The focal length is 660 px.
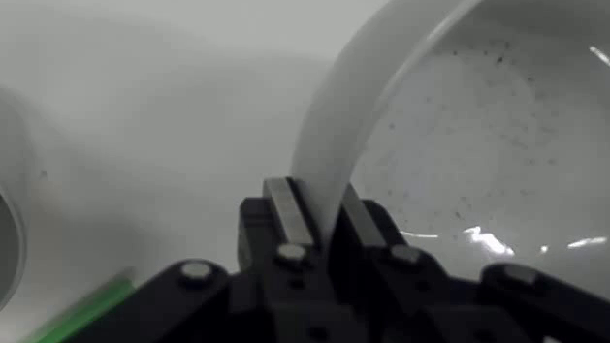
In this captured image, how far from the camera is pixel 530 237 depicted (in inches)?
9.62

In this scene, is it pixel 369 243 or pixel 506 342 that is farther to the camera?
pixel 369 243

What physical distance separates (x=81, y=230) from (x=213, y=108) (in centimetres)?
9.1

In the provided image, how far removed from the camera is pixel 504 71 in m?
0.227

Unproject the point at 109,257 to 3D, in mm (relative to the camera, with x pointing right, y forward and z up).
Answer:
(-100, 331, -45)

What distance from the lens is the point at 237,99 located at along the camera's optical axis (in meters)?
0.311

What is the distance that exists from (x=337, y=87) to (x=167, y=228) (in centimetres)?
19.4

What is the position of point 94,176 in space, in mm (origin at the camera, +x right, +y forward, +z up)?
(-101, 308, -3)

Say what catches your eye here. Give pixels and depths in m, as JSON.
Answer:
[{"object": "bowl", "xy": [517, 130], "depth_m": 0.236}]

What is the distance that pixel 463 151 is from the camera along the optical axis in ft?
0.773

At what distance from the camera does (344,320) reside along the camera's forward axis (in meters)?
0.105

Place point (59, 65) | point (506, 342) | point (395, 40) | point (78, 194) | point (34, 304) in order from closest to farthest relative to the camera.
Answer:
point (506, 342)
point (395, 40)
point (59, 65)
point (78, 194)
point (34, 304)

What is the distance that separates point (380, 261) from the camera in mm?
133

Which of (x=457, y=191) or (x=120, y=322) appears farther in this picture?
(x=457, y=191)

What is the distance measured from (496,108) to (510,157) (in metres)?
0.019

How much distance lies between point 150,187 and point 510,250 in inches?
6.43

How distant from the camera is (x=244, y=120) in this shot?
31.7 centimetres

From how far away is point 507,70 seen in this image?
0.227 metres
